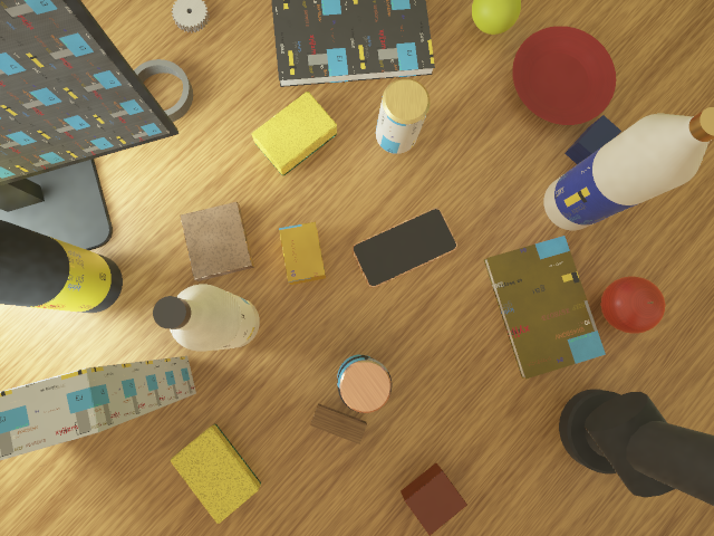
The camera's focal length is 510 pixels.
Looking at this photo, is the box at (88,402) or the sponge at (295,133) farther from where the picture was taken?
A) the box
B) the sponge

B

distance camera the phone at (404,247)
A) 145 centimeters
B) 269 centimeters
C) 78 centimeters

C

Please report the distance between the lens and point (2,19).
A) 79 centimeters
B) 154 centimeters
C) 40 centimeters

C

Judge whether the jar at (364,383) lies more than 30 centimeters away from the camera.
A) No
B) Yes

B

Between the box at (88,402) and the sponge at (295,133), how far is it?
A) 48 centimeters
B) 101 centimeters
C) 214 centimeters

A

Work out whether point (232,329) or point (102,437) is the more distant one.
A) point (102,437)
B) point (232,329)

A

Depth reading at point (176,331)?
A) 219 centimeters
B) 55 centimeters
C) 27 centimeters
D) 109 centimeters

B

